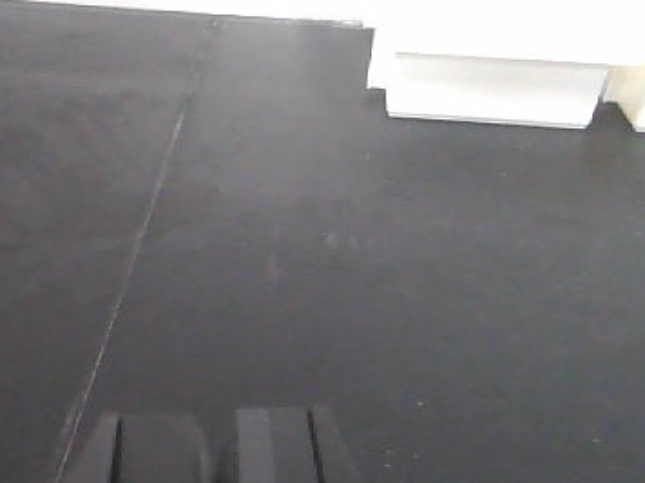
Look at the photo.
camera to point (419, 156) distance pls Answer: Roughly 21.8 inches from the viewpoint.
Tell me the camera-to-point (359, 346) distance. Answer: Around 15.2 inches.
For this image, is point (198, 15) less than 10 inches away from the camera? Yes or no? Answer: No
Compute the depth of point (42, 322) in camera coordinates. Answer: Maybe 14.8 inches.
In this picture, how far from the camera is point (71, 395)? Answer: About 13.4 inches.
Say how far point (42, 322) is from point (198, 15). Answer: Estimated: 17.6 inches.
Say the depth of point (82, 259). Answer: Around 16.6 inches.
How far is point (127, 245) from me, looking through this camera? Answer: 17.2 inches, roughly.
